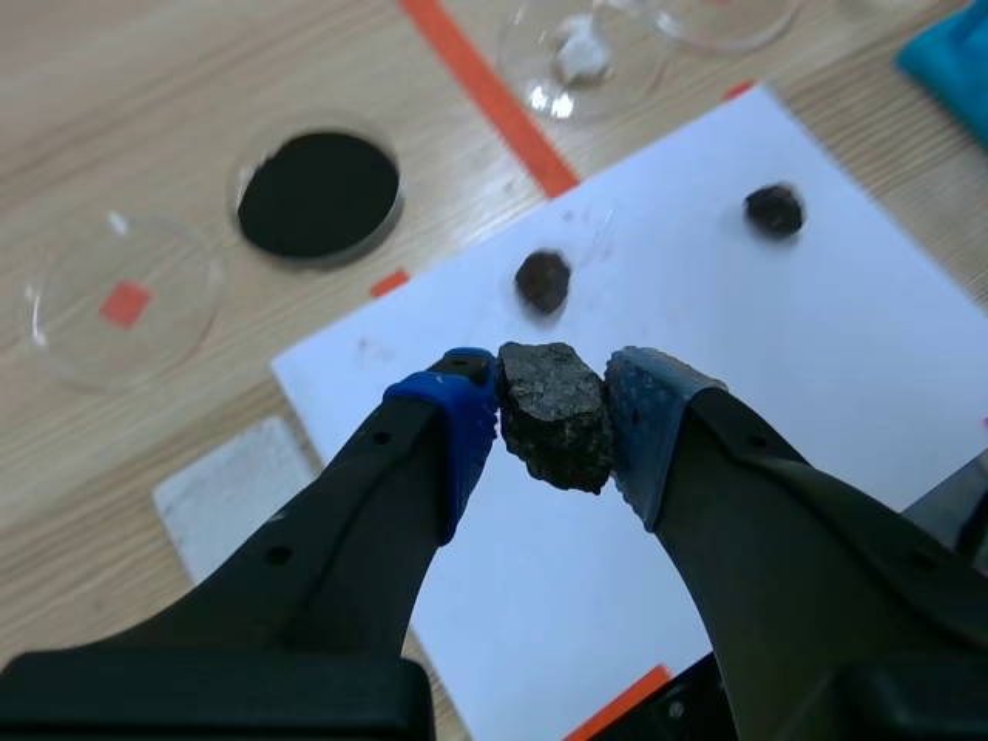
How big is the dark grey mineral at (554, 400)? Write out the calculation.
Actual size ≈ 3.1 cm
Edge pixels: (554, 343), (554, 485)
Size in the image = 485 - 343 = 142 px
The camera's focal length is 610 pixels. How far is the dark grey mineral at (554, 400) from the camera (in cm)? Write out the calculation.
Distance = focal length * actual size / size in the image = 610 * 3.1 / 142 = 13.3 cm
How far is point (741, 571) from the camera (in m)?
0.096
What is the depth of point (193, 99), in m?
0.329
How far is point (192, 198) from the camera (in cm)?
30.9
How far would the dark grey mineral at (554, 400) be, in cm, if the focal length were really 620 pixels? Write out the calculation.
Distance = focal length * actual size / size in the image = 620 * 3.1 / 142 = 13.5 cm
